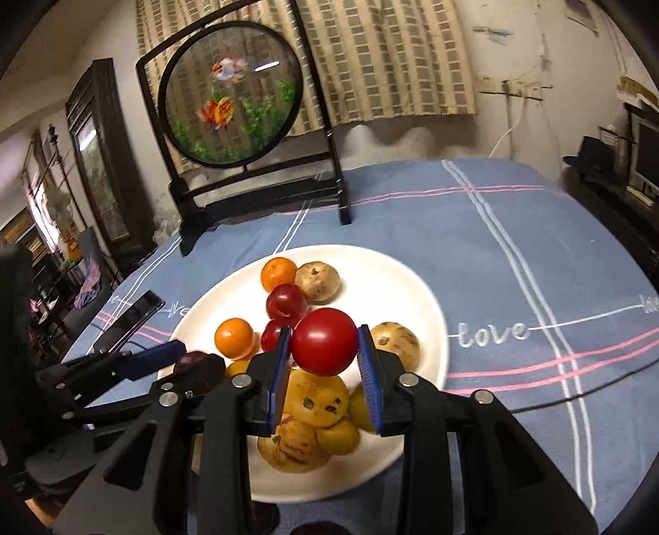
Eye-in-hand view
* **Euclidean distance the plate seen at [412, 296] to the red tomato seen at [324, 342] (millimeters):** 126
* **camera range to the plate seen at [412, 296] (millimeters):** 206
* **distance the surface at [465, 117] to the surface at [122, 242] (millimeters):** 2066
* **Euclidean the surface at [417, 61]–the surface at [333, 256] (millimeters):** 802
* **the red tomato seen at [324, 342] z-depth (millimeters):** 103
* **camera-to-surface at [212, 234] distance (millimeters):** 493
